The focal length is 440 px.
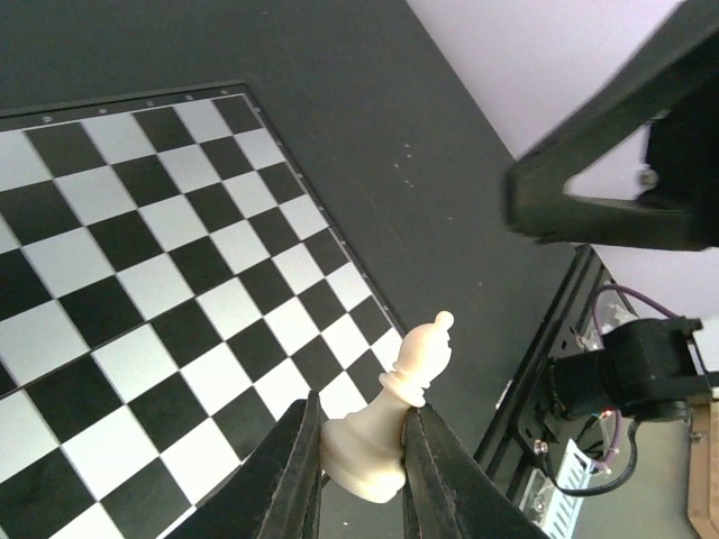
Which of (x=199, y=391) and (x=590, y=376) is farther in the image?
(x=590, y=376)

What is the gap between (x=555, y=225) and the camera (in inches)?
4.01

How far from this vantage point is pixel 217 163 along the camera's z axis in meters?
0.31

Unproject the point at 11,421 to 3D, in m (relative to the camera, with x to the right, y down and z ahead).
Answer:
(-0.156, 0.067, 0.195)

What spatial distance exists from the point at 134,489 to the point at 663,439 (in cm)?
67.7

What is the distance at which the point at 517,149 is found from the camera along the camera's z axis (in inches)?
27.22

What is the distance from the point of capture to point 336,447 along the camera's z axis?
0.265 feet

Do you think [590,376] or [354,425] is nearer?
[354,425]

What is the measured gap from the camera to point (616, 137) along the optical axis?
9.6 cm

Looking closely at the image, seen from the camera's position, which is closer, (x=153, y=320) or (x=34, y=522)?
(x=34, y=522)

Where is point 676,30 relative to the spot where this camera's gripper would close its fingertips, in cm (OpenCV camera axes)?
(7.1, -8.8, 0.3)

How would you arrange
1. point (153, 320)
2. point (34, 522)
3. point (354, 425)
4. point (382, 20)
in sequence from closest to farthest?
point (354, 425) < point (34, 522) < point (153, 320) < point (382, 20)

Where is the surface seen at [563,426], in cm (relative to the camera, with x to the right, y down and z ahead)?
(21.2, 16.1, 45.8)

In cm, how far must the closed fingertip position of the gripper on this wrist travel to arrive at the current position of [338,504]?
22.9

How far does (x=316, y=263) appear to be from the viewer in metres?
0.33

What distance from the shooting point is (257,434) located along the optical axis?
0.849 ft

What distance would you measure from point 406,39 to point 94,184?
474 millimetres

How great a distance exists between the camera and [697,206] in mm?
118

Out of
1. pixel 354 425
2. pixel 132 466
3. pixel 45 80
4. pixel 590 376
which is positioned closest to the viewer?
pixel 354 425

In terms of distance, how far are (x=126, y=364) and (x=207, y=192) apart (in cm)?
12.5

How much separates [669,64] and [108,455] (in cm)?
25.9

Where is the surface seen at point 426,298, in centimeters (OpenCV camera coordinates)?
(6.2, 2.4, 41.8)

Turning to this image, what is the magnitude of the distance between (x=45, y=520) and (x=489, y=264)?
1.443ft

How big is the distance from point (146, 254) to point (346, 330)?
0.14 meters

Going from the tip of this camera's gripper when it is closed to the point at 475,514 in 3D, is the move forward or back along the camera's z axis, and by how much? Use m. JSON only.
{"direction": "back", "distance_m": 0.043}

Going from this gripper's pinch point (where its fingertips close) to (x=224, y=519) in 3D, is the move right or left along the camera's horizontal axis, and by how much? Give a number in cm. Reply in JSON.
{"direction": "left", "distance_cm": 1.7}

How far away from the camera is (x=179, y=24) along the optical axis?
1.174 ft
